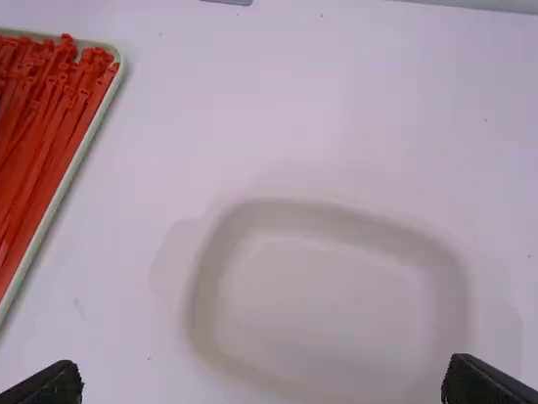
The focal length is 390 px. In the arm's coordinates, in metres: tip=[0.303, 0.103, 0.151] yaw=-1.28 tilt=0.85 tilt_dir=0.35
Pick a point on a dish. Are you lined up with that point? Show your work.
Dish: at (325, 313)
Going straight down, the gripper lands at: (282, 392)
Gap right in the image ≈ 0.032 m
Gap up in the image ≈ 0.054 m
Image right, in the arm's axes = (cos(yaw), sin(yaw)) = (cos(-1.28), sin(-1.28)) = (0.287, -0.958)
Image up, in the arm's axes = (-sin(yaw), cos(yaw)) = (0.958, 0.287)
Move = gap right × image right + gap up × image up = 0.032 × (0.287, -0.958) + 0.054 × (0.958, 0.287) = (0.061, -0.015) m
Target = tip + move = (0.303, 0.103) + (0.061, -0.015) = (0.364, 0.088) m
Length of the move = √(0.061² + (-0.015)²) = 0.063 m
Lined up (within 0.02 m)? 0.063 ≥ 0.02, so no
